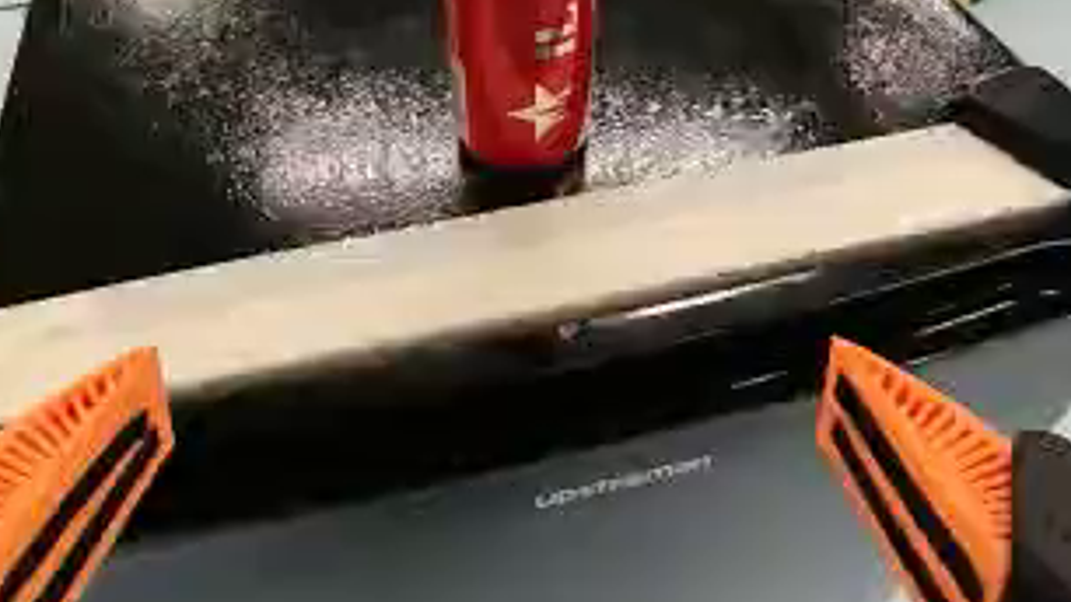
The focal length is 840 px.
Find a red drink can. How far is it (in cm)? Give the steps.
Position in the image: (523, 40)
Edges: (446, 28), (596, 28)
Apparent size = 596 − 446 = 150 px
Actual size ≈ 5.5 cm
Distance from the camera = focal length × actual size ÷ apparent size = 840 × 5.5 ÷ 150 = 30.8 cm
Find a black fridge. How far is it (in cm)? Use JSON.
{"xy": [274, 61], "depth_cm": 40.2}
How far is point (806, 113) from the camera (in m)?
0.370
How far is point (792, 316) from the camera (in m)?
0.308
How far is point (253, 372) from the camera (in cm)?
28.5
